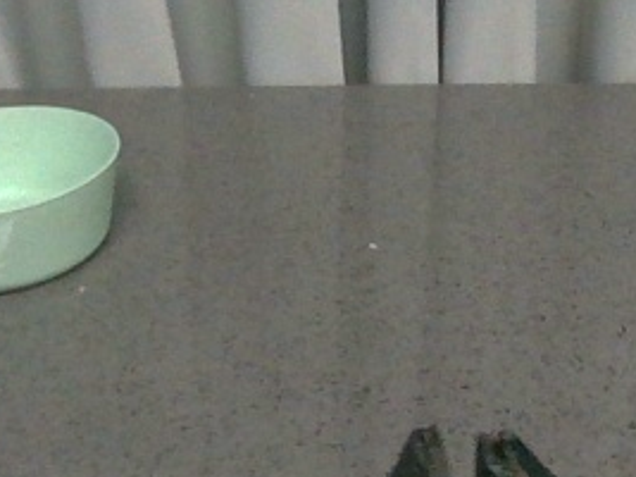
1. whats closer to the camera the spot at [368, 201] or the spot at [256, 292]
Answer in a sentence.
In the depth comparison of the spot at [368, 201] and the spot at [256, 292], the closer one is the spot at [256, 292].
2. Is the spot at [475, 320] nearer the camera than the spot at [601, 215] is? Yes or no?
Yes
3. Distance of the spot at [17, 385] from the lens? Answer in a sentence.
Seen from the camera, the spot at [17, 385] lies at a depth of 0.364 metres.
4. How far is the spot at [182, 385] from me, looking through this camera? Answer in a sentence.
The distance from the camera to the spot at [182, 385] is 0.361 metres.
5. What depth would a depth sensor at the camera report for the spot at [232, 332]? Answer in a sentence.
The z-distance from the camera to the spot at [232, 332] is 0.390 metres.
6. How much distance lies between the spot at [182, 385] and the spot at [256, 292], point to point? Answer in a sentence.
The estimated distance from the spot at [256, 292] to the spot at [182, 385] is 0.068 metres.
